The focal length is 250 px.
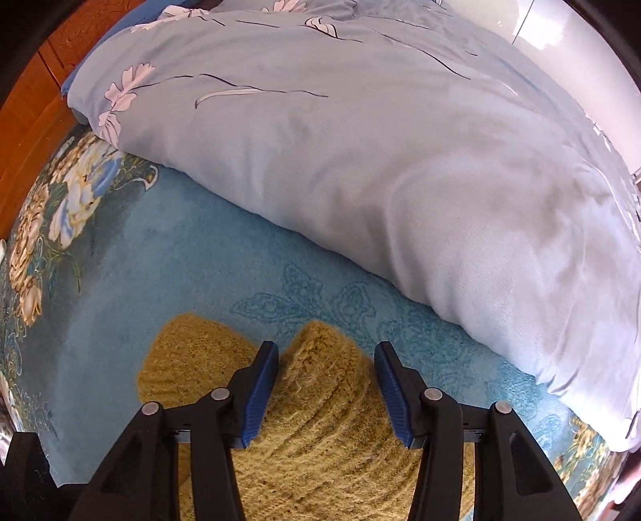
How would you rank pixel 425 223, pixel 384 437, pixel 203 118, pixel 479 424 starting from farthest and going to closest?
1. pixel 203 118
2. pixel 425 223
3. pixel 384 437
4. pixel 479 424

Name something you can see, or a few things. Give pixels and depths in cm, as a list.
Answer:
- pale duvet (361, 160): 14.0 cm

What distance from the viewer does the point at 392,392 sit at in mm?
92

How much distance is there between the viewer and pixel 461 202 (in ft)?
0.43

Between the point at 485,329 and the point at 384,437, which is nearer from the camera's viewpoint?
the point at 384,437

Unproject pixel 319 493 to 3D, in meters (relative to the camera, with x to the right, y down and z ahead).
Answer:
(-0.003, 0.110, 0.096)

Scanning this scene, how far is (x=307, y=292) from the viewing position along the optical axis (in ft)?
0.59

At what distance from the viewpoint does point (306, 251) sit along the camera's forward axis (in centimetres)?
18.5

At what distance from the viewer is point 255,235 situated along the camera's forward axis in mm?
188

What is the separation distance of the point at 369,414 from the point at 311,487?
0.172 ft

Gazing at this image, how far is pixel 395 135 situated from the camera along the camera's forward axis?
14.3cm

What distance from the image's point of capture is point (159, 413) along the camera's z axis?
0.203ft

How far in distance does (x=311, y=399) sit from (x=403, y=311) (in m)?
0.10

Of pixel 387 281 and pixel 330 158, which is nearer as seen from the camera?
pixel 330 158

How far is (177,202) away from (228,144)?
8.4 cm

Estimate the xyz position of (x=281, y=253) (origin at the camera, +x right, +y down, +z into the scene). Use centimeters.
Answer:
(-3.3, -2.3, 18.5)

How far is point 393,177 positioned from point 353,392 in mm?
123

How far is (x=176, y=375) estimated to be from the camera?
0.402 feet
